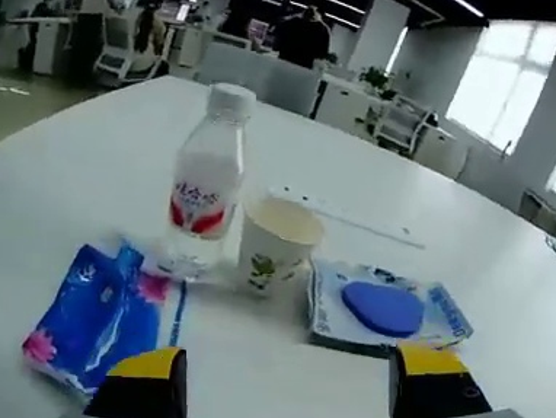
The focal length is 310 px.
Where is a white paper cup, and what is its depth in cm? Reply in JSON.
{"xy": [281, 233], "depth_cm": 25.5}
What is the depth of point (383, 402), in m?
0.226
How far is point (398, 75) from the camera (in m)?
5.783
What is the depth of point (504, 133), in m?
2.791
